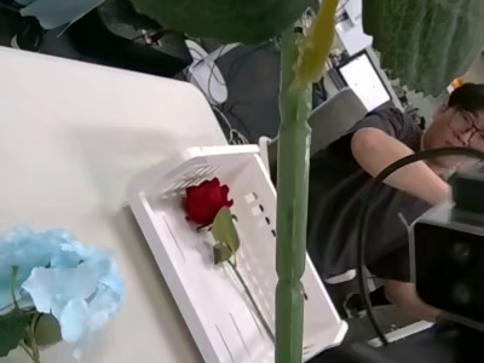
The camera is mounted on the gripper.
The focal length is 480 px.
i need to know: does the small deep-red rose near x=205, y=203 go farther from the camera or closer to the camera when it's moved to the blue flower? closer
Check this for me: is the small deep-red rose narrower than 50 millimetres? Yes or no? no
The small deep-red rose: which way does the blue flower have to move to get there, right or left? right
